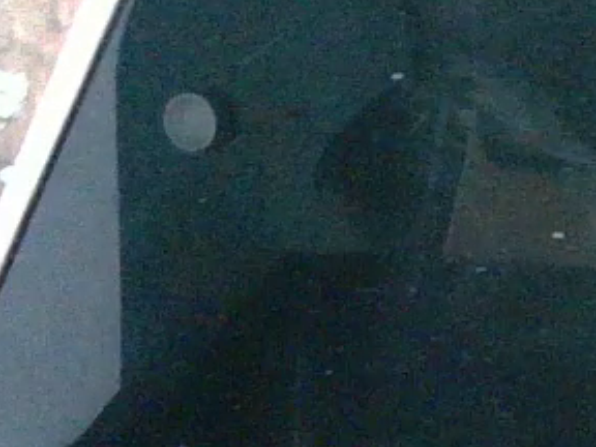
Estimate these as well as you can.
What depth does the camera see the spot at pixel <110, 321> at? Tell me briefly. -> About 93 mm.
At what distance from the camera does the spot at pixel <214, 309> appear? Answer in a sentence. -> The depth is 89 mm.
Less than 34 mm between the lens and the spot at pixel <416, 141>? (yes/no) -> No.
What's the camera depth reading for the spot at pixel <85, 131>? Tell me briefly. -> About 89 mm from the camera.
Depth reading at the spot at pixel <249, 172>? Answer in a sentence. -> The camera is 85 mm from the spot at pixel <249, 172>.
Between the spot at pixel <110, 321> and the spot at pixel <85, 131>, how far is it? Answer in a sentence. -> I'd say 21 mm.
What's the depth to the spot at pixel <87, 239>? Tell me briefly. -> Roughly 91 mm.
